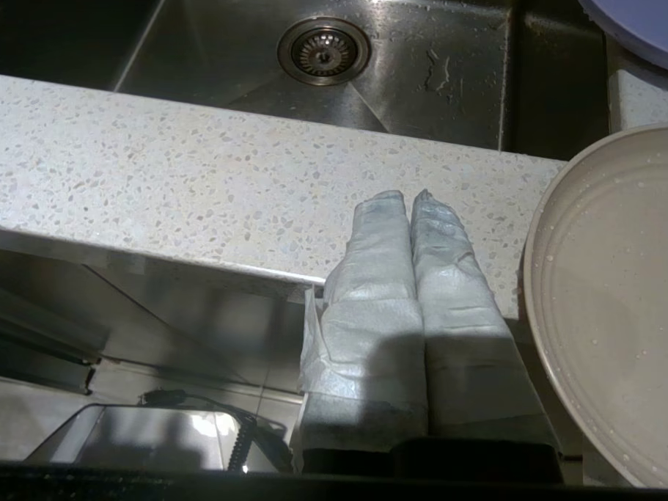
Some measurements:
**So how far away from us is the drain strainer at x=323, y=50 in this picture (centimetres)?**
61.3 cm.

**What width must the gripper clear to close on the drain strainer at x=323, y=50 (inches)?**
4.7 in.

